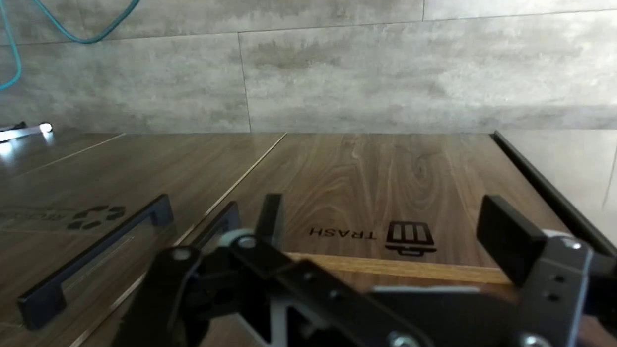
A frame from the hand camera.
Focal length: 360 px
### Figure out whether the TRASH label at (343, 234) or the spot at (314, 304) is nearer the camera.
spot at (314, 304)

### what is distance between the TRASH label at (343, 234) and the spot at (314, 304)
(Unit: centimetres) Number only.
38.3

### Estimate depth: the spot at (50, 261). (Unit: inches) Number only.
17.2

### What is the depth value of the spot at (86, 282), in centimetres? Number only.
39.3

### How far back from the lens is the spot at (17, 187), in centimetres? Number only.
68.2

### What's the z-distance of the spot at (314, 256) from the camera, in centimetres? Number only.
42.2

